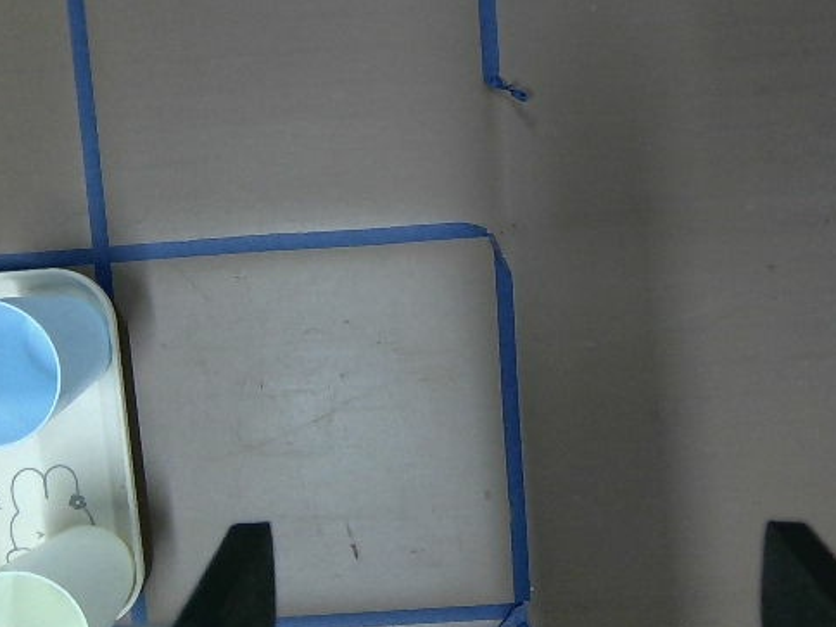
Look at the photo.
Horizontally, the cup at pixel (0, 363) is offset from the gripper to the left.
The axial distance from the jaws to the cup at pixel (0, 363) is two hundred ninety-five millimetres.
